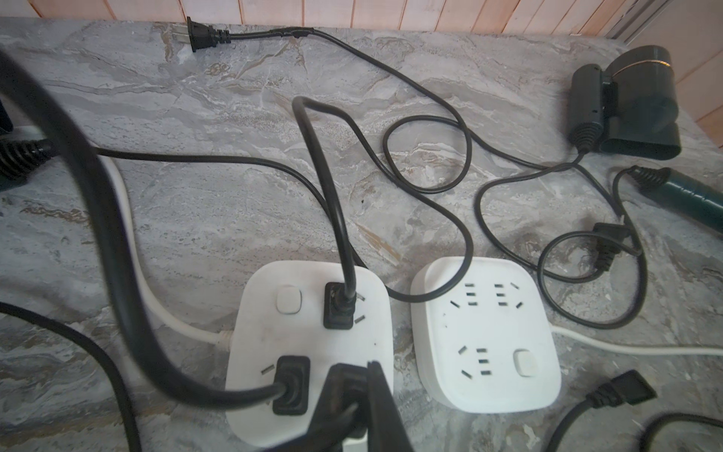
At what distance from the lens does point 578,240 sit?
26.1 cm

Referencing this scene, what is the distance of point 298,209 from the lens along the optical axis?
215 millimetres

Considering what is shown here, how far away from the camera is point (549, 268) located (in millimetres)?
241

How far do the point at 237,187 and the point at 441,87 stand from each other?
0.870ft

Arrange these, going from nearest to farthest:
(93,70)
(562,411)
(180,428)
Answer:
(180,428), (562,411), (93,70)

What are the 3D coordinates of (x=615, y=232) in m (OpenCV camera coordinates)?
(0.254, 0.001, 0.247)

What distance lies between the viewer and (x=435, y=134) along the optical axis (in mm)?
281

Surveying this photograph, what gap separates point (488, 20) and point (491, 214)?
34.6 centimetres

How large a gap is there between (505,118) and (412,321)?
271mm

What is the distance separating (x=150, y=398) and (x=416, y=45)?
1.404 feet

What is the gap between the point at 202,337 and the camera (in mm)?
166

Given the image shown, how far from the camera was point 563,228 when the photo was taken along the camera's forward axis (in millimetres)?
264

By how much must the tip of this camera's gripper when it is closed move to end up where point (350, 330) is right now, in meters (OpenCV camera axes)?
(-0.003, 0.006, 0.058)

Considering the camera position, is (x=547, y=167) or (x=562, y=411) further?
(x=547, y=167)

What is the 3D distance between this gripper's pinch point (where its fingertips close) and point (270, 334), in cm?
7.2

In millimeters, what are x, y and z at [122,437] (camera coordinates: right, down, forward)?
(-131, 109, 142)

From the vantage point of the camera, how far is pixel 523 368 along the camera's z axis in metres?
0.167

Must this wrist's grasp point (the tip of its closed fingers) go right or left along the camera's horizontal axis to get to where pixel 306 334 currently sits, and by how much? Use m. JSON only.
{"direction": "left", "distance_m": 0.029}

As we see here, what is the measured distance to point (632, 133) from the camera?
288 millimetres

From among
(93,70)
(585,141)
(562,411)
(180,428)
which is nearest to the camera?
(180,428)

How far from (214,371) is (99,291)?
0.092 m

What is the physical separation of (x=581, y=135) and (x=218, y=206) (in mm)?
402

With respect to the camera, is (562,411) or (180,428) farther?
(562,411)

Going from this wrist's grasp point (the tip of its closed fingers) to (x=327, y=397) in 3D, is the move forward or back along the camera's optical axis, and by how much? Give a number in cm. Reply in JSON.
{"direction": "back", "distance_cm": 2.0}

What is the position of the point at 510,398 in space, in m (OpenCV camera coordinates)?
(0.098, 0.099, 0.160)

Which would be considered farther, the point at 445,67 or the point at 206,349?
the point at 445,67

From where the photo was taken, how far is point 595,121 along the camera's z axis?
29.4 centimetres
